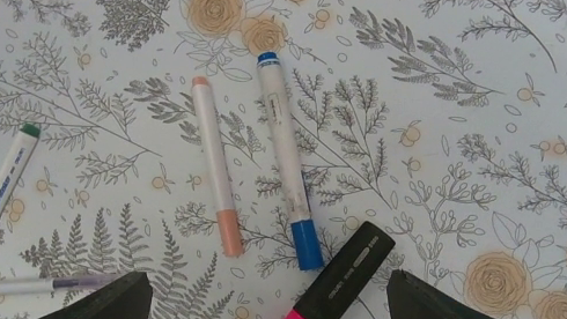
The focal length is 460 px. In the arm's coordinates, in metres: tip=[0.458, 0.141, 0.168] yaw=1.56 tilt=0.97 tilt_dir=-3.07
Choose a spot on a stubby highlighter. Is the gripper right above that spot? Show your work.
Stubby highlighter: pixel (337, 287)
Where the gripper would land: (300, 272)
Offset right in the image: about 0.024 m
Offset up in the image: about -0.009 m
Image right, in the arm's axes = (cos(yaw), sin(yaw)) = (cos(1.56), sin(1.56)) = (0.011, 1.000)
Image up, in the arm's axes = (-sin(yaw), cos(yaw)) = (-1.000, 0.011)
Move = offset right * image right + offset up * image up = 0.024 * (0.011, 1.000) + (-0.009) * (-1.000, 0.011) = (0.009, 0.024) m
Goal = tip + move = (0.458, 0.141) + (0.009, 0.024) = (0.467, 0.165) m
Length of the move = sqrt(0.009^2 + 0.024^2) = 0.026 m
Lined up (within 0.02 m)? 0.026 >= 0.02, so no
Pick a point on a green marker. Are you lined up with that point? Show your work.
Green marker: pixel (26, 140)
Where the gripper would land: (300, 272)
Offset right in the image: about -0.193 m
Offset up in the image: about 0.093 m
Image right, in the arm's axes = (cos(yaw), sin(yaw)) = (cos(1.56), sin(1.56)) = (0.011, 1.000)
Image up, in the arm's axes = (-sin(yaw), cos(yaw)) = (-1.000, 0.011)
Move = offset right * image right + offset up * image up = -0.193 * (0.011, 1.000) + 0.093 * (-1.000, 0.011) = (-0.095, -0.192) m
Goal = tip + move = (0.458, 0.141) + (-0.095, -0.192) = (0.363, -0.051) m
Length of the move = sqrt((-0.095)^2 + (-0.192)^2) = 0.214 m
Lined up (within 0.02 m)? 0.214 >= 0.02, so no
